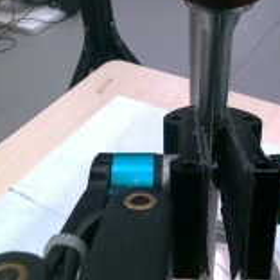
Input: In terms of distance to the camera, which is greater: the ladle @ (212, 86) or point (270, 72)?
Output: Point (270, 72)
Input: How far back from the lens is point (264, 142)?
Output: 46.3 centimetres
Input: checking depth order, point (16, 211) or point (247, 126) nearer the camera?
Output: Point (247, 126)
